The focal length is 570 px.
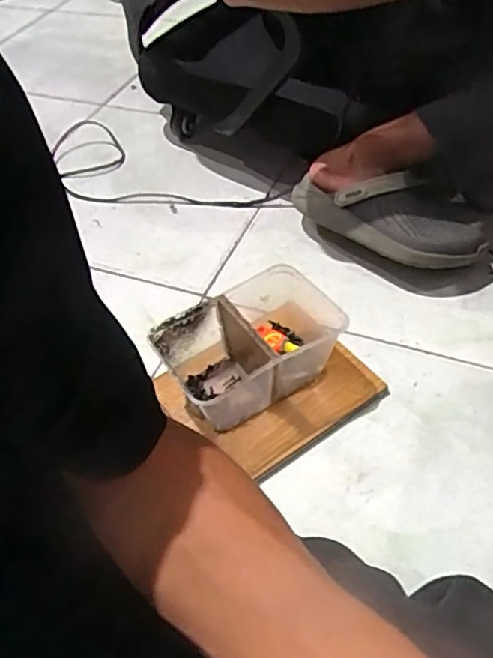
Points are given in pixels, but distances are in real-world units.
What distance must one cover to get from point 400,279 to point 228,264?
0.217 meters

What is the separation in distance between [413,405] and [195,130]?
57.8cm

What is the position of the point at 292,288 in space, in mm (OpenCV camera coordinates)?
(49, -43, 608)

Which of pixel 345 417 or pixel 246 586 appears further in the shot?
pixel 345 417

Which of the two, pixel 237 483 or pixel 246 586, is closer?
pixel 246 586

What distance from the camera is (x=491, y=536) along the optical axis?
487 millimetres

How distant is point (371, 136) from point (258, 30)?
27.3 centimetres

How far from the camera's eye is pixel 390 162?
693mm

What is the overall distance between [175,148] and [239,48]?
18.4 centimetres

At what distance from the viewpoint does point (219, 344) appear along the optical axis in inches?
24.45

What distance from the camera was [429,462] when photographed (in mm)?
538

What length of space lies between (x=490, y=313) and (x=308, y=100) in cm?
36.0

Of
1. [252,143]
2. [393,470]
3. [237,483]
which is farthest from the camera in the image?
[252,143]

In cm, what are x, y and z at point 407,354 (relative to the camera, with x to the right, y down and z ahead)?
(17.8, 2.9, 62.3)

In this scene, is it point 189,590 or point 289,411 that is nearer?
point 189,590

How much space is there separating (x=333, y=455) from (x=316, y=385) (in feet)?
0.251

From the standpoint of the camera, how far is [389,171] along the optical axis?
0.699 m

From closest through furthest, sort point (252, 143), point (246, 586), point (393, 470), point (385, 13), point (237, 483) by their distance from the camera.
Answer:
point (246, 586) < point (237, 483) < point (393, 470) < point (385, 13) < point (252, 143)

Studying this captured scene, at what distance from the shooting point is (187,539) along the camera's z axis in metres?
0.262

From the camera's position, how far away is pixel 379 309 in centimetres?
67.2

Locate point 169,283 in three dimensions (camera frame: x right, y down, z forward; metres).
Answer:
(-0.097, -0.057, 0.721)

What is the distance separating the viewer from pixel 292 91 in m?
0.770

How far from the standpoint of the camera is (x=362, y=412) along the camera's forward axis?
1.896 ft
